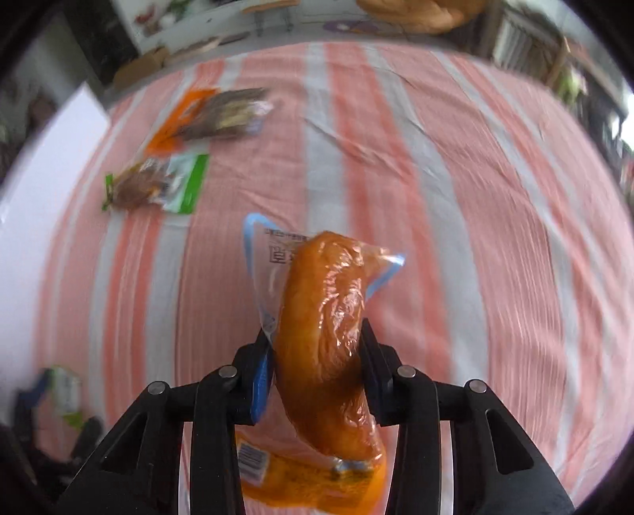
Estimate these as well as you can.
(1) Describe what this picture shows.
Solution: A black gripper is around a clear-wrapped, orange-brown food item above a striped cloth, with other small packets lying farther back.
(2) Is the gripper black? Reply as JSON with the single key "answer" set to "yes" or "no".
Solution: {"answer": "yes"}
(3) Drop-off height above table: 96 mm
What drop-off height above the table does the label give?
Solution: The label gives a drop-off height of 96 mm.
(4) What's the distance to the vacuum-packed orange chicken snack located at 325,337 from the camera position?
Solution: ~9.0 cm
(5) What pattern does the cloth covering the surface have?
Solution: The cloth has pink, orange-red and pale grey stripes.
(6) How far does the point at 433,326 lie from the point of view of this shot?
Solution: ~11.3 cm
